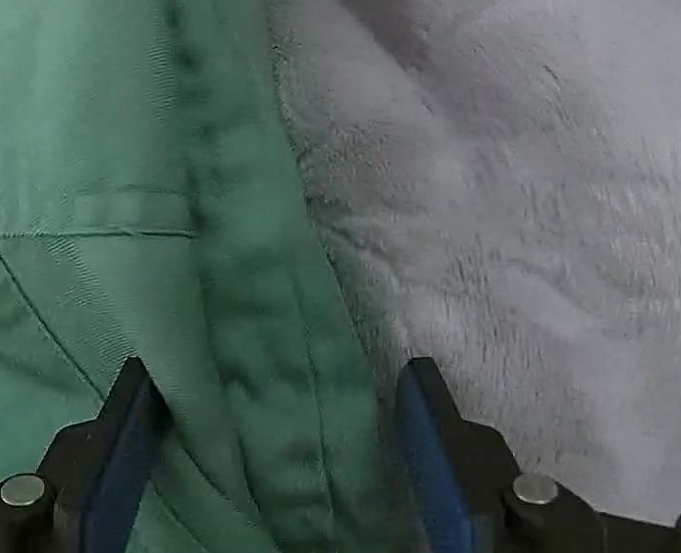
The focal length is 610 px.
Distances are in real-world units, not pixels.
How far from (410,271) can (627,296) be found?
4.9cm

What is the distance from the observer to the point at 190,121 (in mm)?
114

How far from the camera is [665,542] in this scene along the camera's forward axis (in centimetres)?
7.2

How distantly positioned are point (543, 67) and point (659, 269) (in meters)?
0.05

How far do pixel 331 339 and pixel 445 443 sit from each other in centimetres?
3.3

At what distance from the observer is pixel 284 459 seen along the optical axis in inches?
4.32

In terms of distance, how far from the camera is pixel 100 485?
7.7cm

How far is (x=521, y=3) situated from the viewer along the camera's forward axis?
12.6 cm

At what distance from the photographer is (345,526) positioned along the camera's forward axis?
0.11 metres

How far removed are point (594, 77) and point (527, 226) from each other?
0.04 metres

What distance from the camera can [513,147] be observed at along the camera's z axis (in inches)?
4.89

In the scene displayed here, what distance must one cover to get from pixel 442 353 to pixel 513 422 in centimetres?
2.2

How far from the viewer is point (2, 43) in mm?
104

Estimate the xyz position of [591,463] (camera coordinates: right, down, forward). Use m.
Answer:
(0.054, 0.041, 0.116)

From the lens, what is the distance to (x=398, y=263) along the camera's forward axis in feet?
0.41

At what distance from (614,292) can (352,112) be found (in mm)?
71

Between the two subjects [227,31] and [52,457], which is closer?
[52,457]

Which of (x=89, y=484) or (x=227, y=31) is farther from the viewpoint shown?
(x=227, y=31)

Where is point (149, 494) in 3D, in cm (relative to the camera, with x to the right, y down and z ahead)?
(-3.4, 4.1, 10.2)

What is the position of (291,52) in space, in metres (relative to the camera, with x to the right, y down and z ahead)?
(-0.011, -0.053, 0.135)
